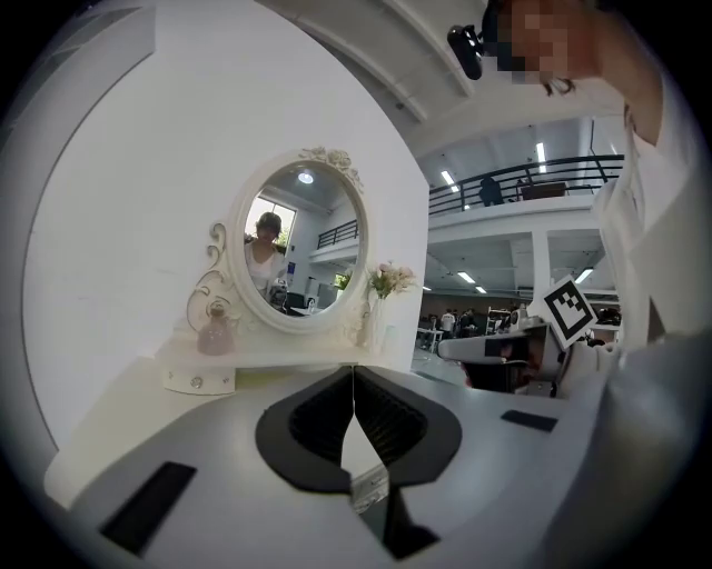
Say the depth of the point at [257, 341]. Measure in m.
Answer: Roughly 0.437 metres from the viewpoint.
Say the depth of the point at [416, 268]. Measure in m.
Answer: Roughly 1.008 metres from the viewpoint.
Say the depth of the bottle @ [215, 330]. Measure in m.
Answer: Roughly 0.358 metres from the viewpoint.
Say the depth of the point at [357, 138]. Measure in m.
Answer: Roughly 0.653 metres from the viewpoint.
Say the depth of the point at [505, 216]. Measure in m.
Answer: Roughly 2.019 metres from the viewpoint.
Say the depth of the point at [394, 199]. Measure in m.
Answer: Roughly 0.838 metres from the viewpoint.
